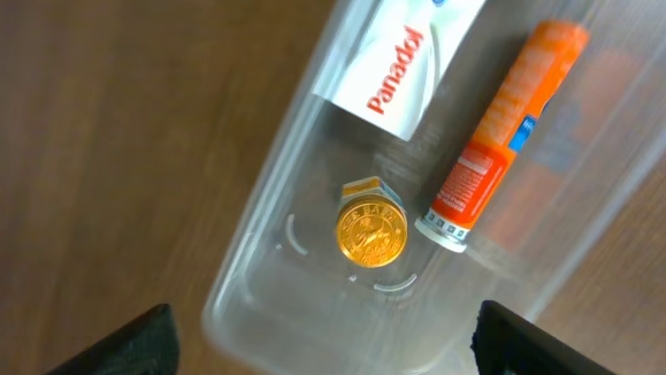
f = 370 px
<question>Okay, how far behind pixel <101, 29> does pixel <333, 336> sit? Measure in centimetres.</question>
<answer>4.4</answer>
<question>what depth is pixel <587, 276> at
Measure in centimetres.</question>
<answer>25.8</answer>
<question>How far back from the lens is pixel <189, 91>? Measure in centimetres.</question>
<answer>24.8</answer>
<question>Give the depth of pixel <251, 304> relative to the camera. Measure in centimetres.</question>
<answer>28.3</answer>
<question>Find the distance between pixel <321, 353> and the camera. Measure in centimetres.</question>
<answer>29.0</answer>
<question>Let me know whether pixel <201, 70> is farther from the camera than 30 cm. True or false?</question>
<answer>False</answer>
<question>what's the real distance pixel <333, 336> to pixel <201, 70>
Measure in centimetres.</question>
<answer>21.3</answer>
